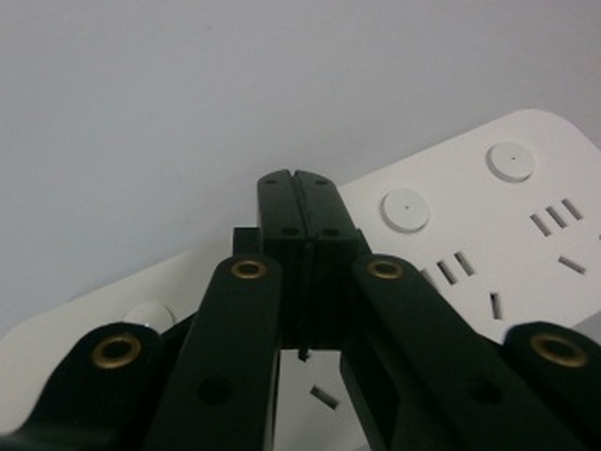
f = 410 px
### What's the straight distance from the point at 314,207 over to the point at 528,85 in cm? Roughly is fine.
16 cm.

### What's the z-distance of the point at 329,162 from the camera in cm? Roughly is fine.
17 cm.

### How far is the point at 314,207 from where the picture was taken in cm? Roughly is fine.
9 cm.

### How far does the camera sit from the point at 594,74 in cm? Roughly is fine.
21 cm.

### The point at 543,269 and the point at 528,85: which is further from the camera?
The point at 528,85.

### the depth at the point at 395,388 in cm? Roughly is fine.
7 cm.

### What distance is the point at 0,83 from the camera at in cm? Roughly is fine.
18 cm.

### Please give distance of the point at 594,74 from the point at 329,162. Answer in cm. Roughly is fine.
14 cm.

